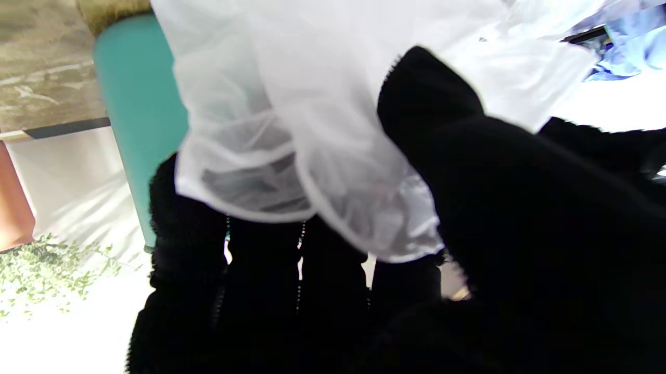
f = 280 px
closer one (point (118, 94), point (93, 173)) - Point (118, 94).
point (51, 58) observed depth - 20.2 cm.
3D distance between point (16, 263) and point (51, 58) - 39.1 cm.
measured depth of point (97, 195) - 45.8 cm.
point (396, 237) depth estimate - 10.0 cm.
farther from camera (point (16, 263) vs point (79, 50)) - Point (16, 263).
